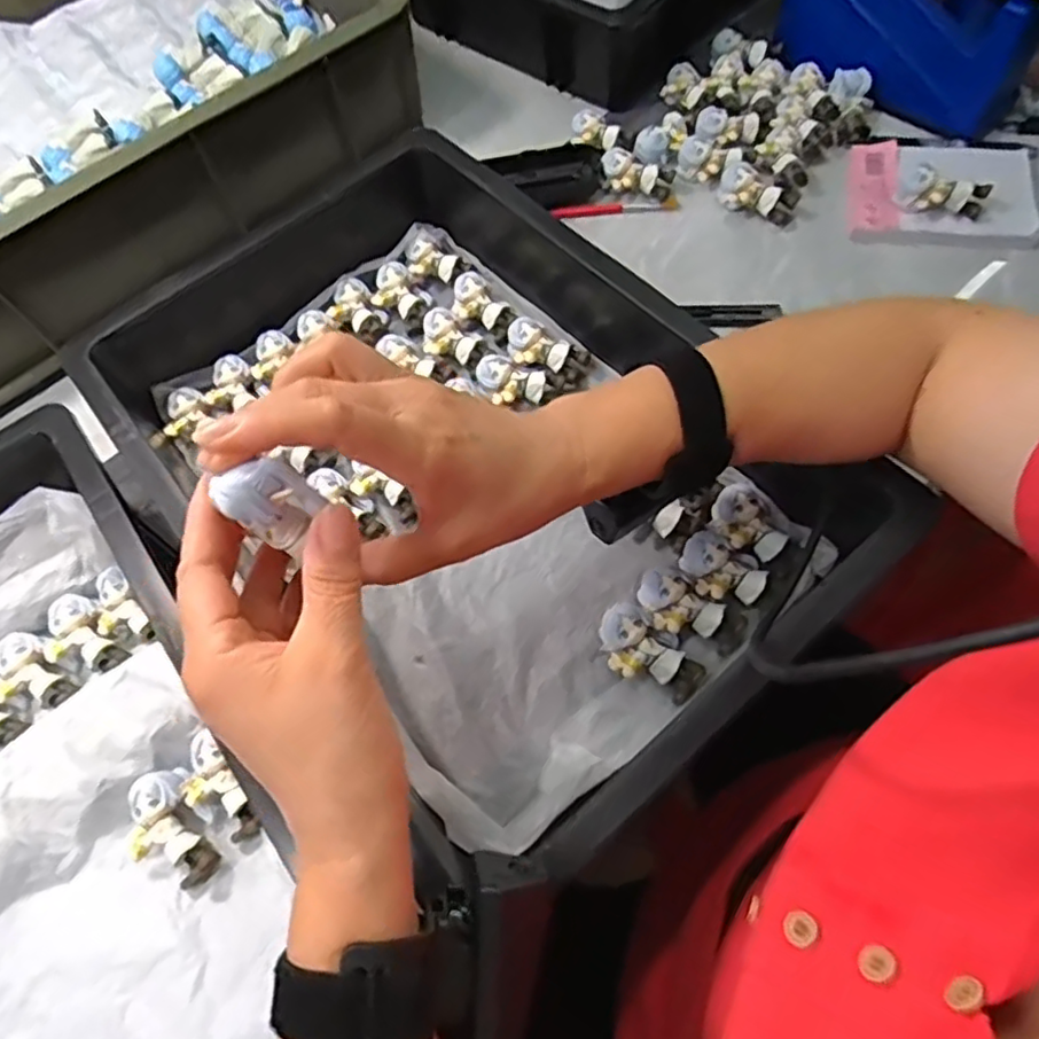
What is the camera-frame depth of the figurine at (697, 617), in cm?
41.1
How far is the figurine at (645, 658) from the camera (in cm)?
40.8
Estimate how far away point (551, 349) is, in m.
0.505
